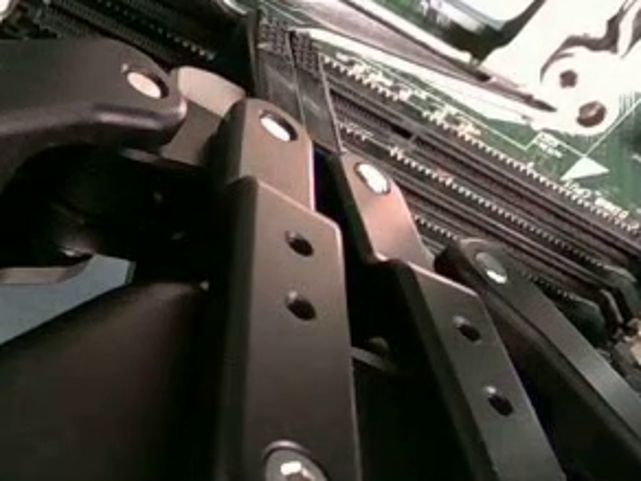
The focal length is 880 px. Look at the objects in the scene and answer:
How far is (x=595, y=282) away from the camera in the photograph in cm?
19.5

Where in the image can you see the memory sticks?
(473, 198)

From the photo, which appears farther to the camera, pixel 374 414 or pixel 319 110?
pixel 319 110

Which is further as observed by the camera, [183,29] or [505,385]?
[183,29]

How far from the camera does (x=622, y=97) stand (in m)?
0.171

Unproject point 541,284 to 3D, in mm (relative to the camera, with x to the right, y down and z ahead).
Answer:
(47, 9, 196)

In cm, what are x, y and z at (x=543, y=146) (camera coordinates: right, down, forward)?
(4.3, -1.8, 17.7)

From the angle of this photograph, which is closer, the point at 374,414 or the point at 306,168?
the point at 374,414

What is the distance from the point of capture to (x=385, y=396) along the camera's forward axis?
101 millimetres

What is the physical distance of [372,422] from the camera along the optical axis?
0.313 feet

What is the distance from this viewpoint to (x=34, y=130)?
0.320ft

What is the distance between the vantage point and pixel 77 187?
113 millimetres

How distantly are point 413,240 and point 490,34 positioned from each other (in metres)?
0.049

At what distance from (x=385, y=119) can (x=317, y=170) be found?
38 millimetres

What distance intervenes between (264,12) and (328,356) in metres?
0.084

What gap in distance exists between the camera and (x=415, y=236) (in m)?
0.130

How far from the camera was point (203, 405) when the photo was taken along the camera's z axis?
0.077 meters
